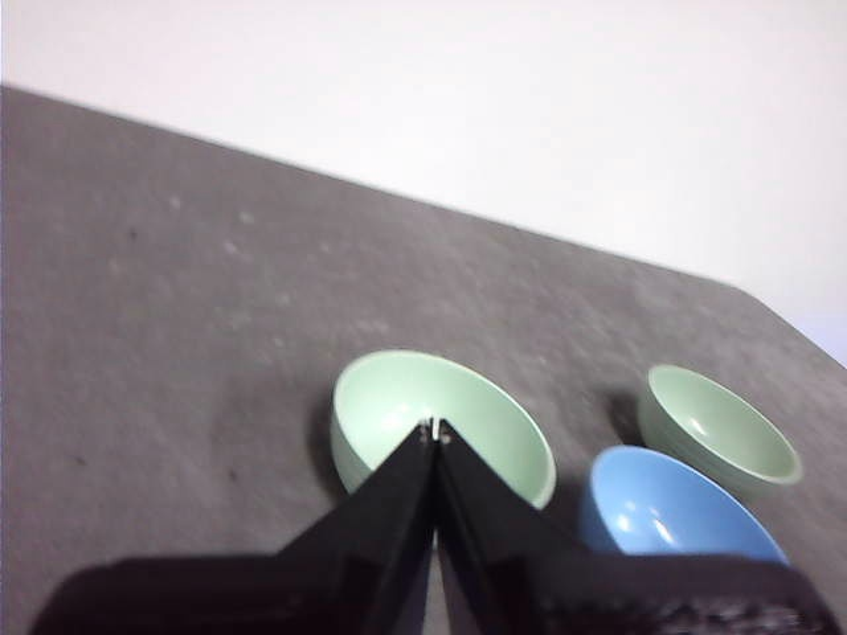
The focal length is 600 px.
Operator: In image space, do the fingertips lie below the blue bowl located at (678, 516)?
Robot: No.
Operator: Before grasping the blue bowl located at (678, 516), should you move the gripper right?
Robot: yes
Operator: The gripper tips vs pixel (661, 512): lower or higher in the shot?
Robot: In the shot, the gripper tips appear higher than pixel (661, 512).
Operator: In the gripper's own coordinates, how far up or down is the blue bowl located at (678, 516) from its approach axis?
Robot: In the end effector's frame, the vertical correction needed to align with the blue bowl located at (678, 516) is 0.201 m down.
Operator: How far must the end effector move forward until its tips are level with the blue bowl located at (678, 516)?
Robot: Projected onto the approach axis, the distance from the fingertips to the blue bowl located at (678, 516) comes to 0.226 m.
